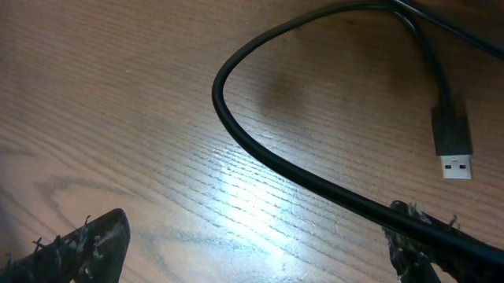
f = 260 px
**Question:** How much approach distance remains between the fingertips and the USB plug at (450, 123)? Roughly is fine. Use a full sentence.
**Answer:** The along-axis distance from the fingertips to the USB plug at (450, 123) works out to 61 mm.

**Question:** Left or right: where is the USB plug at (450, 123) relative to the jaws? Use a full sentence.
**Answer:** Relative to my fingers, the USB plug at (450, 123) is on my right.

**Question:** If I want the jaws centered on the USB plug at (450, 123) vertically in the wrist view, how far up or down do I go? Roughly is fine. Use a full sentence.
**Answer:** To bring the jaws onto the USB plug at (450, 123) vertically in the wrist view, the gripper should travel 21 mm up.

